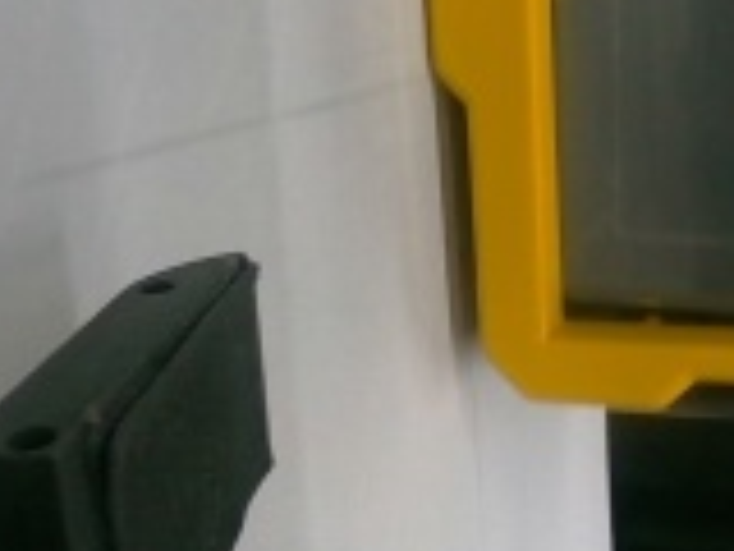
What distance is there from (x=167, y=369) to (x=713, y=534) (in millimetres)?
1599

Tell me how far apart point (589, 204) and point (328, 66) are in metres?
0.075

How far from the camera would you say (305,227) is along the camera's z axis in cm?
17.8

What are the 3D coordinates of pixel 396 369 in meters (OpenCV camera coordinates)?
(0.007, 0.020, 0.214)

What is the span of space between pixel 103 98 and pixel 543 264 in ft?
0.384

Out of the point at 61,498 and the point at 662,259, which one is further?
the point at 662,259

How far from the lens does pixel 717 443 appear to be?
152.2 cm

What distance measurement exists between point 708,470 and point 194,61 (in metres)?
1.556

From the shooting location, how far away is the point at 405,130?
21.4 cm

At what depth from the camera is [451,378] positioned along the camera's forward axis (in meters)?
0.243

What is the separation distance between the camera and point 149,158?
14.1cm

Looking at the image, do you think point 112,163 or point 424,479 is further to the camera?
point 424,479

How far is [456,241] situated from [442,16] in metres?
0.053

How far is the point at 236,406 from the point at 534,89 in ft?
0.453

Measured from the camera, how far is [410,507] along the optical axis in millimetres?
223

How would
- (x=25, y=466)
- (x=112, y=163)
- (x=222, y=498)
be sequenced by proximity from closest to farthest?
(x=25, y=466)
(x=222, y=498)
(x=112, y=163)

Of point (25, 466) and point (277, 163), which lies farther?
point (277, 163)

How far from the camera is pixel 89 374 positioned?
0.075 metres

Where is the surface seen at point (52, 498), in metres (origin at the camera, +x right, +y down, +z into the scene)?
(-0.019, 0.014, 0.065)

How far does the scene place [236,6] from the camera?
158mm

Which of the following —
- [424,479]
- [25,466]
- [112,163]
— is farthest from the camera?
[424,479]

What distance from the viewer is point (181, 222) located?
0.148m

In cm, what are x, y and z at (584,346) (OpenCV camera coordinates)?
(5.0, 1.6, 22.3)
